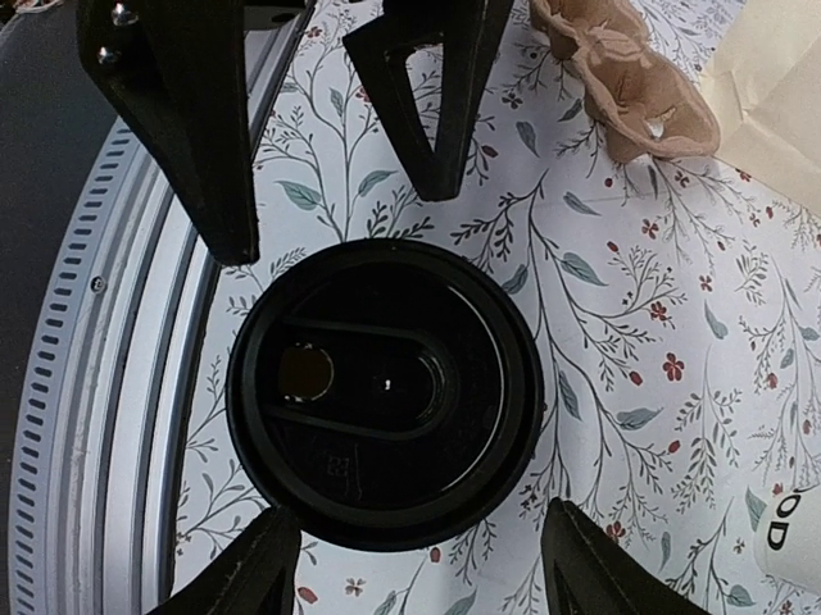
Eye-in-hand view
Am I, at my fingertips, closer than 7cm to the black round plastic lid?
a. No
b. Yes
b. Yes
